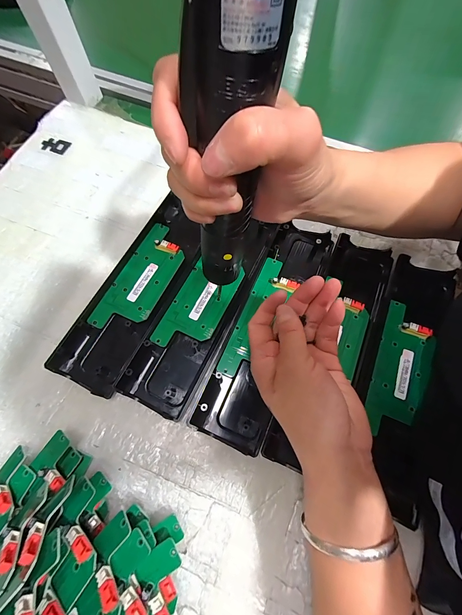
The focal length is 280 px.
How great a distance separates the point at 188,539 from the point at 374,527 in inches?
5.82

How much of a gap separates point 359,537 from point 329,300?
0.483ft

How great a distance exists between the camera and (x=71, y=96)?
0.425m

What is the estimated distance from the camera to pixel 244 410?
0.864 ft

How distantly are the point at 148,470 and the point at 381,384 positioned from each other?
0.229 metres

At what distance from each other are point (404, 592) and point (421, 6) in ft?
3.071

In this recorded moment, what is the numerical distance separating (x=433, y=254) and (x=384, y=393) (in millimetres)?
188

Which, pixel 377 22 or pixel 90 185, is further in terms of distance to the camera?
pixel 377 22

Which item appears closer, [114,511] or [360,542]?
[360,542]

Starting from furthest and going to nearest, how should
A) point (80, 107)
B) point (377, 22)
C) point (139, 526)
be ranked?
point (377, 22), point (80, 107), point (139, 526)

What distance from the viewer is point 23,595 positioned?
16.3 cm

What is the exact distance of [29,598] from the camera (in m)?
0.163

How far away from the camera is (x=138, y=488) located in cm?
24.2

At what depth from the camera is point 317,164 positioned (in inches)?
5.60

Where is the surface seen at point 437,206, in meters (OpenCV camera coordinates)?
(0.172, -0.084, 0.232)

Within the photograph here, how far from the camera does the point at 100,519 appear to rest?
226 millimetres

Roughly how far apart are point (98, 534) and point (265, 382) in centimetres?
16.9

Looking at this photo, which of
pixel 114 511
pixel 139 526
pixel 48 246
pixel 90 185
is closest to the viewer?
pixel 139 526

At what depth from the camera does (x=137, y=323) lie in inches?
11.38

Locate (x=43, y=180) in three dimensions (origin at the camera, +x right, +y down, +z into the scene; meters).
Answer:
(-0.251, -0.171, 0.374)

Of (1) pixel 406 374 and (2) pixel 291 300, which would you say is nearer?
(2) pixel 291 300

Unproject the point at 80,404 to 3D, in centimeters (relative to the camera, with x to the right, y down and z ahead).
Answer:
(-14.4, 9.4, 26.8)

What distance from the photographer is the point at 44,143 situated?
400mm
